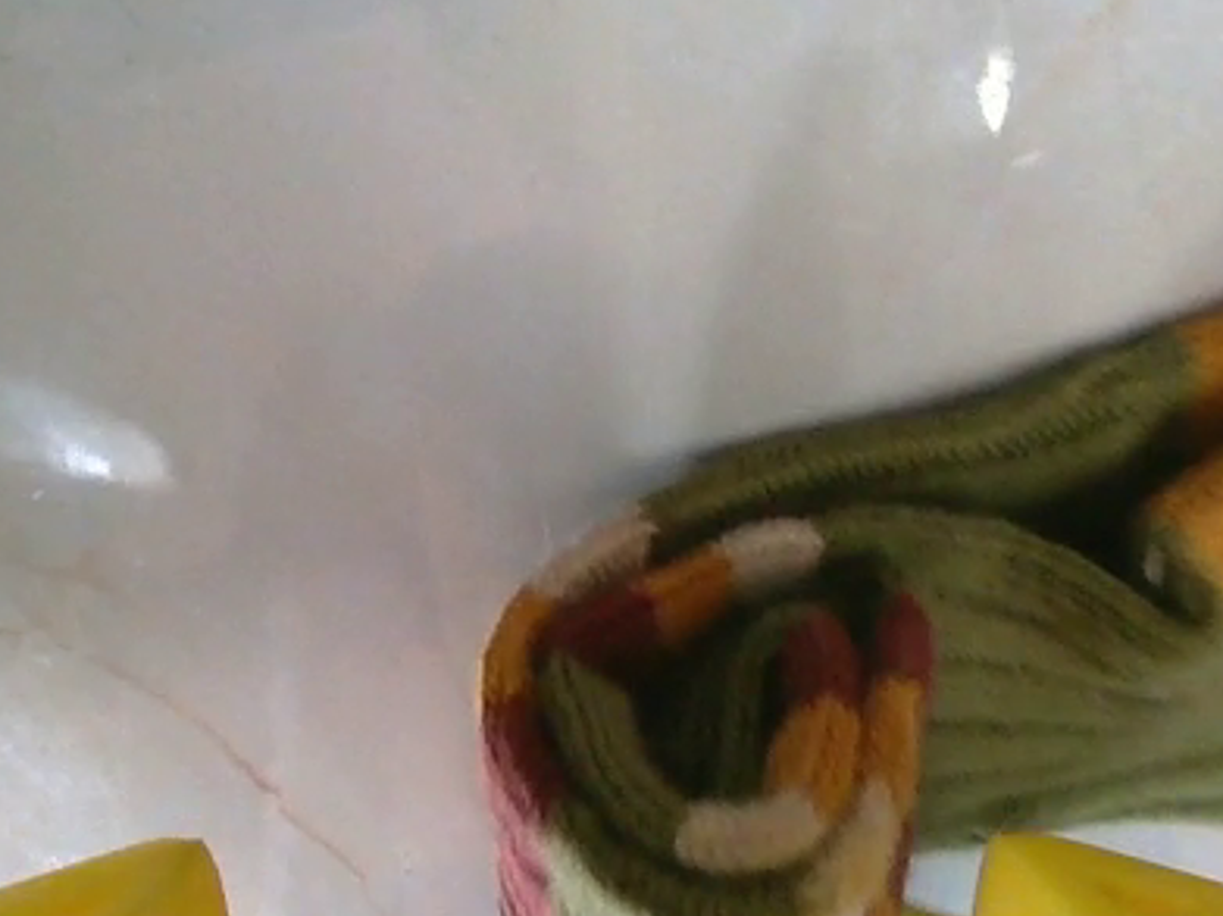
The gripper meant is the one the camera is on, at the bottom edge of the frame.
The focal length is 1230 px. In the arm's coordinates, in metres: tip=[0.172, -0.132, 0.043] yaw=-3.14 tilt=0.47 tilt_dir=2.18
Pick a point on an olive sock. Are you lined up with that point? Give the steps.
Olive sock: at (889, 695)
Where the gripper would land: (571, 813)
Gap right in the image ~ 0.026 m
Gap up in the image ~ 0.007 m
Image right, in the arm's axes = (cos(yaw), sin(yaw)) = (cos(-3.14), sin(-3.14)) = (-1.000, -0.002)
Image up, in the arm's axes = (-sin(yaw), cos(yaw)) = (0.002, -1.000)
Move = gap right * image right + gap up * image up = 0.026 * (-1.000, -0.002) + 0.007 * (0.002, -1.000) = (-0.026, -0.007) m
Target = tip + move = (0.172, -0.132) + (-0.026, -0.007) = (0.146, -0.139) m
Length of the move = sqrt((-0.026)**2 + (-0.007)**2) = 0.027 m
Lined up (within 0.02 m)? 0.027 >= 0.02, so no
